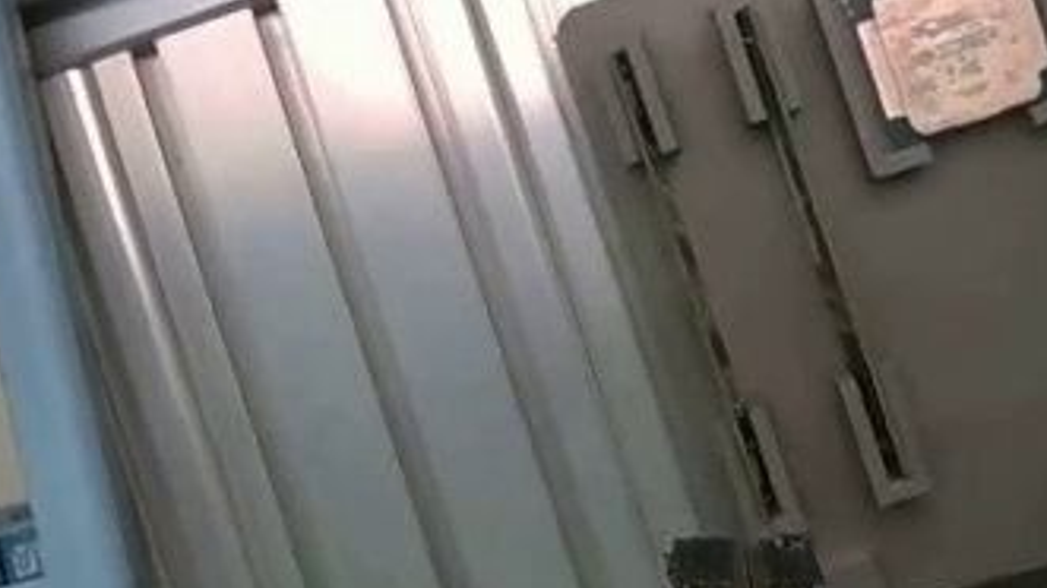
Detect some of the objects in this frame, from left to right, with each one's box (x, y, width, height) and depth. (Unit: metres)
- black plastic part: [607, 41, 73, 127]; 0.347 m
- black plastic part: [715, 6, 85, 120]; 0.346 m

